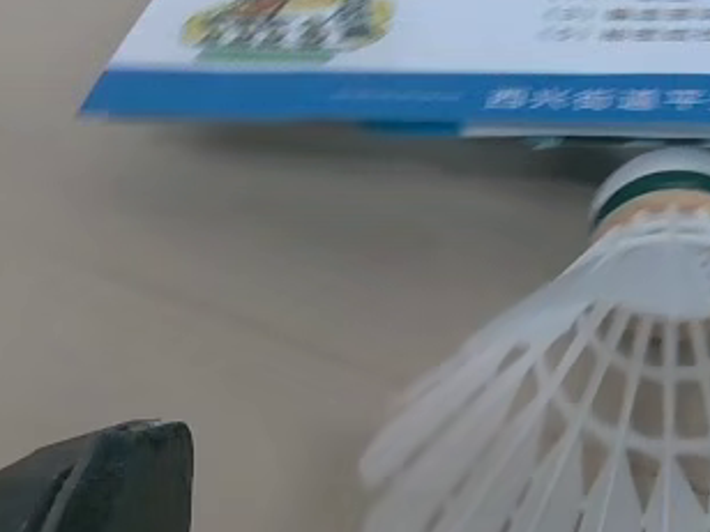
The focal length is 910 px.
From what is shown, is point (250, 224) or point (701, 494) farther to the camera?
point (250, 224)

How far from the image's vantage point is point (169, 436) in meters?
0.09

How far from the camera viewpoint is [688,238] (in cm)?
12.5

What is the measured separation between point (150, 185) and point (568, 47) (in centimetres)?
7.5

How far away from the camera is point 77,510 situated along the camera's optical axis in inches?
2.73

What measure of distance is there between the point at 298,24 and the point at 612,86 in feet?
0.18

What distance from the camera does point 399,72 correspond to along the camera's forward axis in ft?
0.48

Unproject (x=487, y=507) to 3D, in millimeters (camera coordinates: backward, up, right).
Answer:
(-120, -33, 18)

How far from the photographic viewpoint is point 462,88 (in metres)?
0.14

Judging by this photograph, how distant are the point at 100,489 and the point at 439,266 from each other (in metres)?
0.09

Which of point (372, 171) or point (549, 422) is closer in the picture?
point (549, 422)

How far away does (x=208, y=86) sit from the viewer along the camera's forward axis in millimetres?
156

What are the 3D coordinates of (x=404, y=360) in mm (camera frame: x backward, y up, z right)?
(-137, -14, 8)

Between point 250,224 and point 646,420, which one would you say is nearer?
point 646,420

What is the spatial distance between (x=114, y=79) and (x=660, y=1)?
0.303 ft

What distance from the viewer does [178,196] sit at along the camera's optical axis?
0.16 metres

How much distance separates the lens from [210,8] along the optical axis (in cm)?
17.2

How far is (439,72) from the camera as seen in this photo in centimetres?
14.6

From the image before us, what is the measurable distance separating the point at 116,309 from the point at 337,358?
3.8 centimetres

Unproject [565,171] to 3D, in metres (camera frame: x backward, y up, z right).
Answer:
(-0.159, 0.016, 0.037)

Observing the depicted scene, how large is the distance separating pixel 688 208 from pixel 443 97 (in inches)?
1.60
